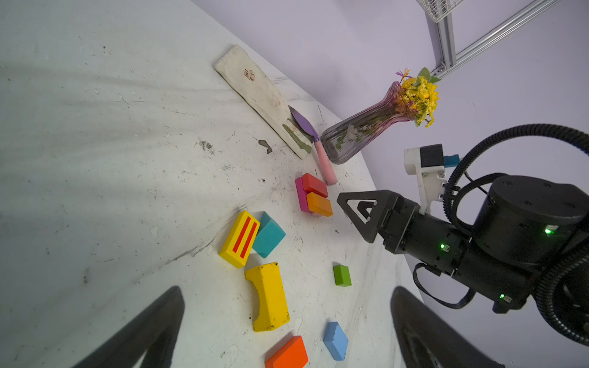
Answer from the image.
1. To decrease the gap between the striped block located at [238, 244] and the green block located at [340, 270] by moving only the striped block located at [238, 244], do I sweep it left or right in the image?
Right.
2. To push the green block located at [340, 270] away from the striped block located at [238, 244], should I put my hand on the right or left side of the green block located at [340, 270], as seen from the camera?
Left.
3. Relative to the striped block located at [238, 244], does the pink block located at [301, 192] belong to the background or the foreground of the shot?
The background.
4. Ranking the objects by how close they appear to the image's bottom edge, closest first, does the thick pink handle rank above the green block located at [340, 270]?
No.
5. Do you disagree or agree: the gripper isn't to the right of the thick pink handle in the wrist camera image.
Agree.
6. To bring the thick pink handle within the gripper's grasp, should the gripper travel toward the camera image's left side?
No.
